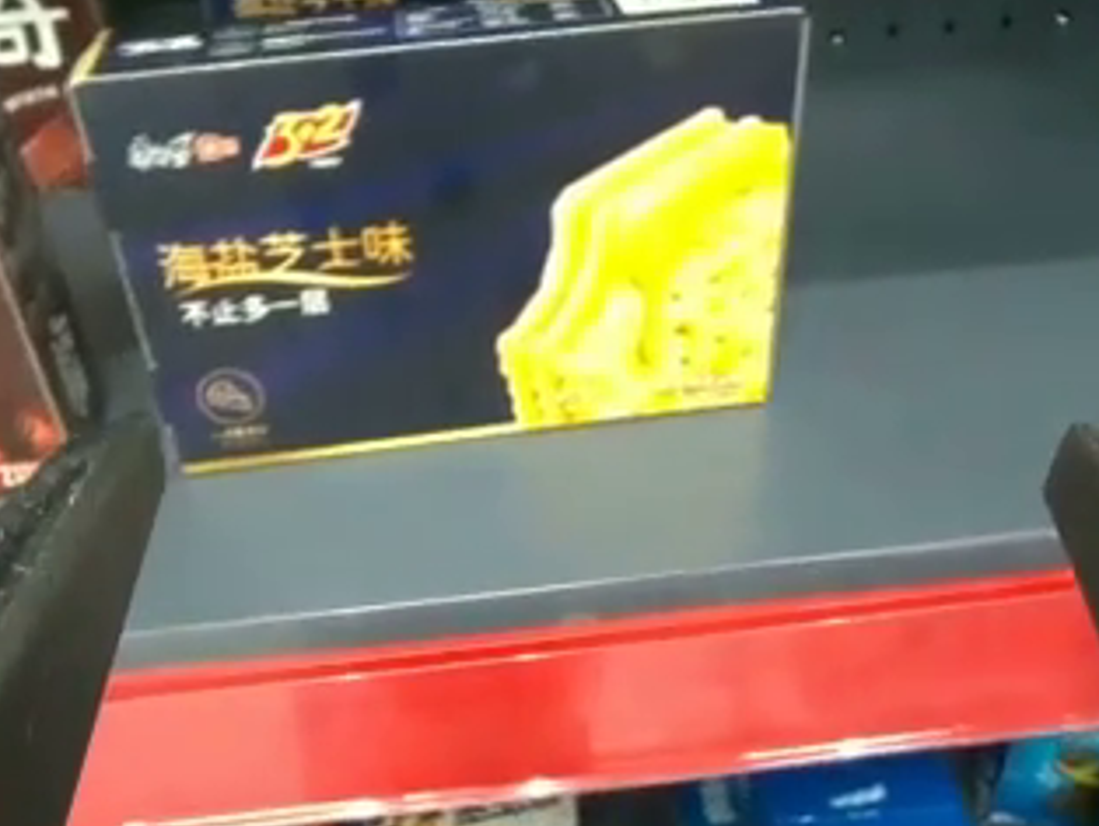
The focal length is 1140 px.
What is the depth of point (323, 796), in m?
0.258
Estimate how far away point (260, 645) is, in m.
0.255
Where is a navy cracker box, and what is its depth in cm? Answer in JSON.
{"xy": [439, 197], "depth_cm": 25.7}
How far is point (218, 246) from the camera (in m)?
0.258
